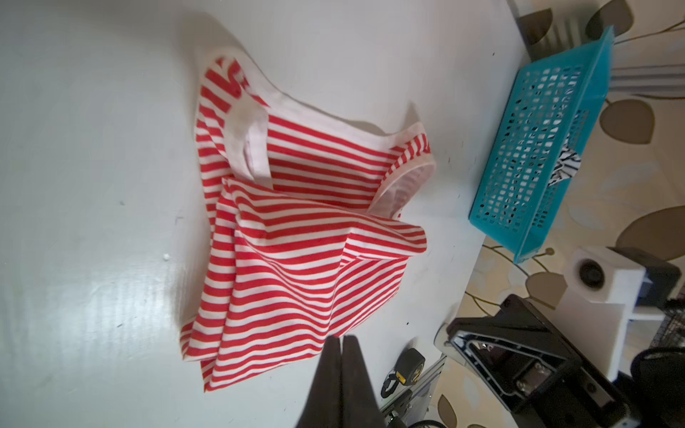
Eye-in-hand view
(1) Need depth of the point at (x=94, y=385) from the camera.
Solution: 154 millimetres
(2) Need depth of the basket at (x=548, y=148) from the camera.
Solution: 377 millimetres
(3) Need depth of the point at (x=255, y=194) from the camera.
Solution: 156 millimetres
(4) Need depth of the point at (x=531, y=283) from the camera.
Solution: 595 millimetres
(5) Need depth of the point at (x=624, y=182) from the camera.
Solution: 488 millimetres
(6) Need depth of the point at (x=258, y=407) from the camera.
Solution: 259 millimetres
